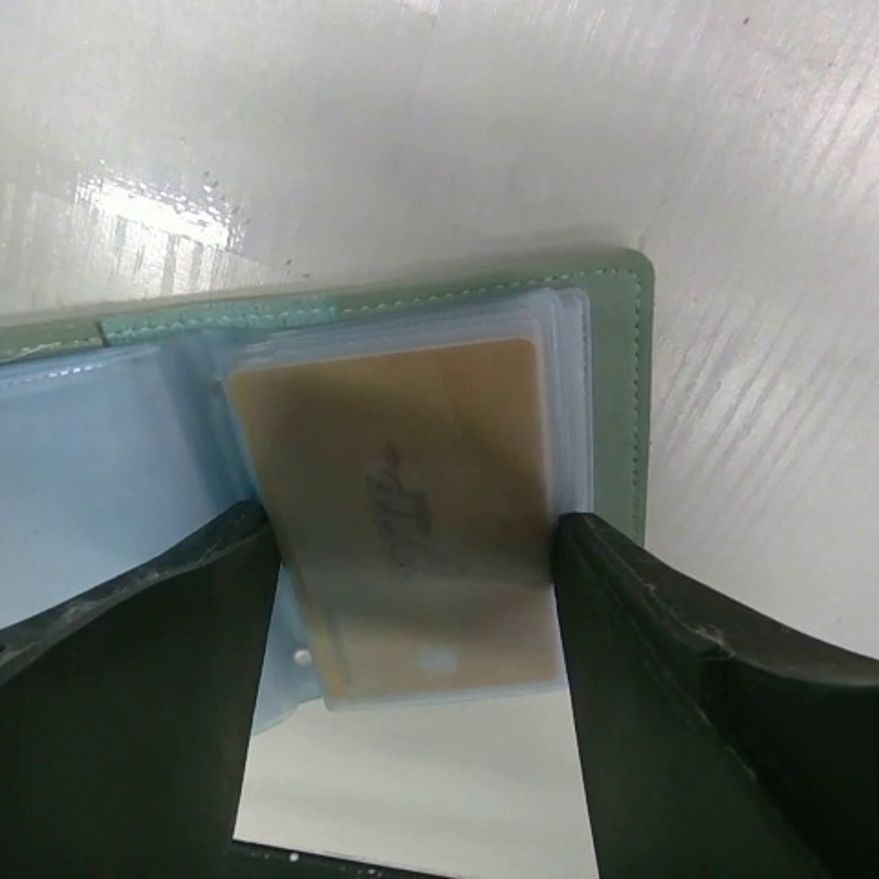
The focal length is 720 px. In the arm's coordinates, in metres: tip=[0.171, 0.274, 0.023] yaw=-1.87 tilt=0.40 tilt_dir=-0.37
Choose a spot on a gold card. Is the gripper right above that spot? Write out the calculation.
Gold card: pixel (401, 462)
Spot straight below the gripper: (415, 524)
Gap right in the picture ≈ -0.003 m
Gap up in the picture ≈ 0.019 m
Picture right, in the arm's axes = (cos(yaw), sin(yaw)) = (cos(-1.87), sin(-1.87)) = (-0.295, -0.956)
Picture up, in the arm's axes = (-sin(yaw), cos(yaw)) = (0.956, -0.295)
Move = gap right × picture right + gap up × picture up = -0.003 × (-0.295, -0.956) + 0.019 × (0.956, -0.295) = (0.019, -0.003) m
New position = tip + move = (0.171, 0.274) + (0.019, -0.003) = (0.190, 0.271) m
Length of the move = √(0.019² + (-0.003)²) = 0.019 m
Lined up (within 0.02 m)? 0.019 < 0.02, so yes
